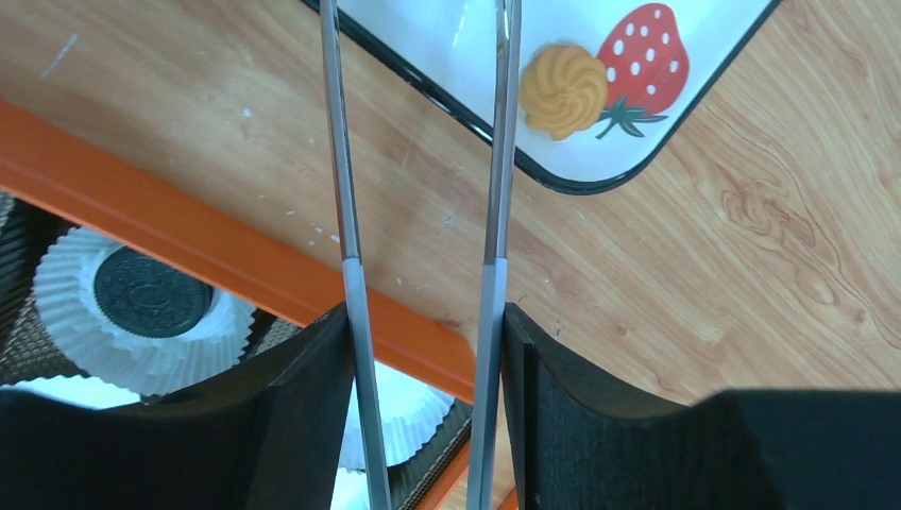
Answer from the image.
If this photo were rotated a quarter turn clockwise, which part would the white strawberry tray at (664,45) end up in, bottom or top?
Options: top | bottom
bottom
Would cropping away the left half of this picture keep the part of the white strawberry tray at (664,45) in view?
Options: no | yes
yes
